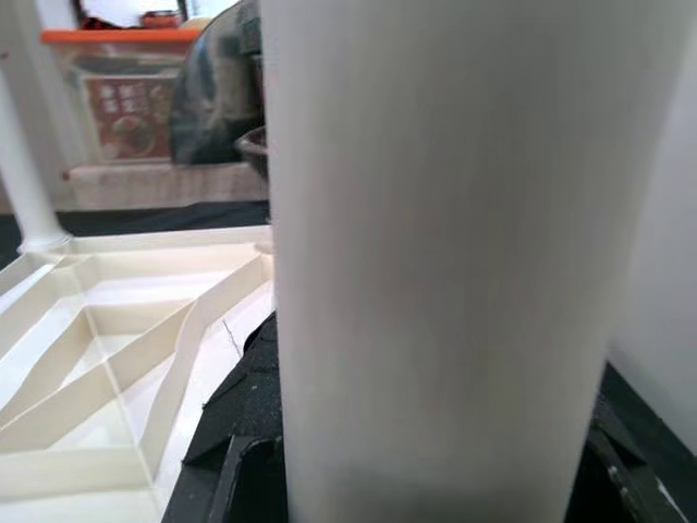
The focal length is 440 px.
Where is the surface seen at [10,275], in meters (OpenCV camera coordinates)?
(-0.322, 0.018, 0.417)

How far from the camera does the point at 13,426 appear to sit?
0.840 feet

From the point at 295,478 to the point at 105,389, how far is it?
0.279 m

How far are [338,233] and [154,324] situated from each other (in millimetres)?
356

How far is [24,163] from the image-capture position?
0.430 meters

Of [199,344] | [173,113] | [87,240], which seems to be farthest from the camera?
[173,113]

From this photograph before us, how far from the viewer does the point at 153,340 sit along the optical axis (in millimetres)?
327

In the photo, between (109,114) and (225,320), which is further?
(109,114)

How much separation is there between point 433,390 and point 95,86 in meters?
0.992

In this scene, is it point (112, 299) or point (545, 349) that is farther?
point (112, 299)

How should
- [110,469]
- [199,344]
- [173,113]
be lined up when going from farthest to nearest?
1. [173,113]
2. [199,344]
3. [110,469]

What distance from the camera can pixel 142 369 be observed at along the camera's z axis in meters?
0.308

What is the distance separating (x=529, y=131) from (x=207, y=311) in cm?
35.1

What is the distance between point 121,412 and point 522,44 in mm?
310

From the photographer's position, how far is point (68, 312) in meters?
0.389

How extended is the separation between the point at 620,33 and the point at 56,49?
40.99 inches

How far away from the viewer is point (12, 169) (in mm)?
422

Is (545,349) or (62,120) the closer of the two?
(545,349)

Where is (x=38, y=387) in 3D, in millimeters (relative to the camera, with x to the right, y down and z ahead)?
(-216, 91, 305)

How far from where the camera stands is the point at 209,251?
17.85 inches

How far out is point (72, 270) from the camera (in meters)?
0.426

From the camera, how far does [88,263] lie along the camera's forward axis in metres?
0.443

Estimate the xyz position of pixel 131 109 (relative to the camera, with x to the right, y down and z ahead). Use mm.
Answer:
(-425, -287, 855)
